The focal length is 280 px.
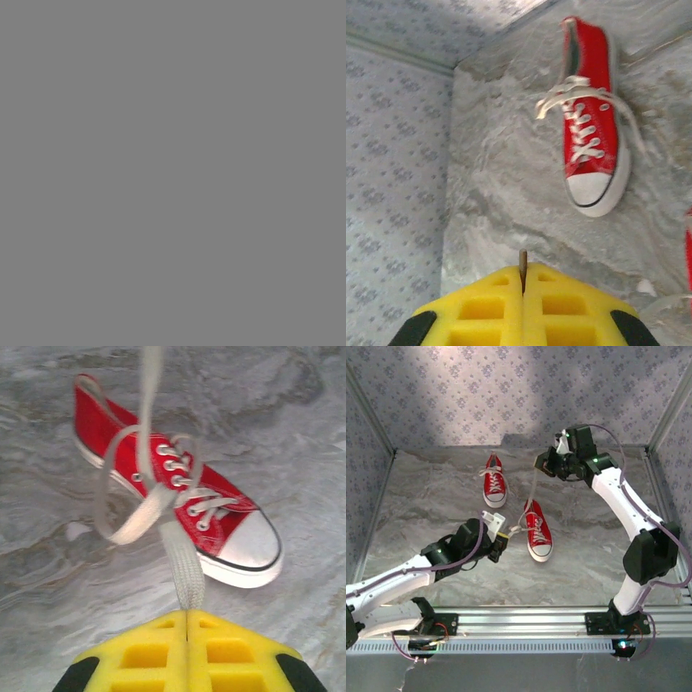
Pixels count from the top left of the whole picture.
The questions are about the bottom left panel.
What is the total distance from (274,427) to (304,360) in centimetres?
18.1

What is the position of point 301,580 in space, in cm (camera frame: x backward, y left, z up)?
(-27.9, -12.9, -6.2)

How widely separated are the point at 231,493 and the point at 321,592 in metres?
0.134

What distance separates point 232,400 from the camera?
1.257ft

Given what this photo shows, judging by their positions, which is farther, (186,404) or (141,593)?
(186,404)

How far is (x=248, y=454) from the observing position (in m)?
0.343

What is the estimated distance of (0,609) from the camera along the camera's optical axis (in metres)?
0.227

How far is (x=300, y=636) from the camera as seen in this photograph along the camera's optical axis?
25.3cm

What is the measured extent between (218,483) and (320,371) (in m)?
0.334

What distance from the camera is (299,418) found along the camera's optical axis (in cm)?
38.9

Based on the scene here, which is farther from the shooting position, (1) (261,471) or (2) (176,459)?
(1) (261,471)

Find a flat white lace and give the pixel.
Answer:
[185, 566]

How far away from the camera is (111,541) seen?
0.266 m

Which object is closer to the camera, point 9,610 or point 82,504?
point 9,610

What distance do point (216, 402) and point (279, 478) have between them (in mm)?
135

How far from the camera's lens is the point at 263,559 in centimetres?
23.2

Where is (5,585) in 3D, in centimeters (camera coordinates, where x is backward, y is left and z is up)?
(-23.6, 13.9, -5.5)

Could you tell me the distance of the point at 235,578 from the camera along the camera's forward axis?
234 mm
